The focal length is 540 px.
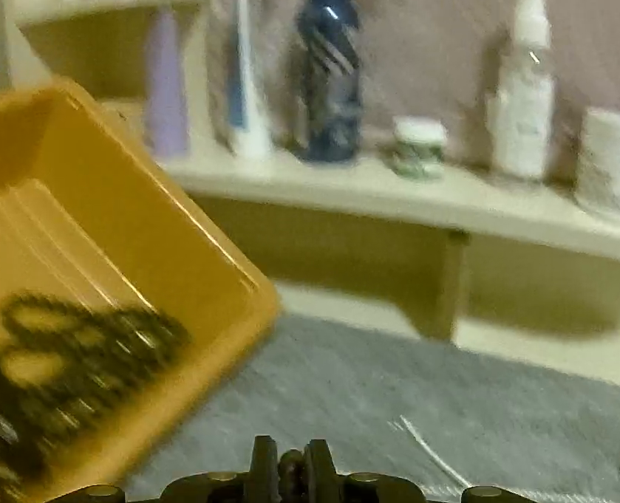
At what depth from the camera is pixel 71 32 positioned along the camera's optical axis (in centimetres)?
41.5

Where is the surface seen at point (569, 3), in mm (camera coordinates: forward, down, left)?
(296, -160, -162)

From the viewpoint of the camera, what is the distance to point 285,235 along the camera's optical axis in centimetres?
44.7

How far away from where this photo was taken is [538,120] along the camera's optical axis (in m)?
0.30

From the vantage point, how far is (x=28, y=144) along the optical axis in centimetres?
32.5

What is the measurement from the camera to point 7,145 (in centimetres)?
30.8

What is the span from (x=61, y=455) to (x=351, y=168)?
9.61 inches

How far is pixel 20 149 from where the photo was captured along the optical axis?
32.1 centimetres

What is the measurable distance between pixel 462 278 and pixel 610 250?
0.09m

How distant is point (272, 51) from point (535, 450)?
11.98 inches

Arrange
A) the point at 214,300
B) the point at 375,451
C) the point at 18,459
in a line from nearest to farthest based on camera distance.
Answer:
the point at 18,459 → the point at 375,451 → the point at 214,300

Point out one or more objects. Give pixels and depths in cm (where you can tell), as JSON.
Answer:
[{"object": "necklace", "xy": [84, 347]}, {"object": "dark bead strand", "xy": [292, 485]}, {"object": "grey mat", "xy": [476, 399], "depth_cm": 29.0}]

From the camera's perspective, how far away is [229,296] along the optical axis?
0.33 meters

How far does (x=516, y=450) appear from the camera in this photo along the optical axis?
253mm

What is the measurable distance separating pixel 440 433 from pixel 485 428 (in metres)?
0.03

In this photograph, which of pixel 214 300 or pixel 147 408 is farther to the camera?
pixel 214 300

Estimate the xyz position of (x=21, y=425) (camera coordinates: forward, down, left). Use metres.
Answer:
(0.213, 0.075, 0.128)

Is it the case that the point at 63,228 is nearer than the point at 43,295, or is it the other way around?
the point at 43,295
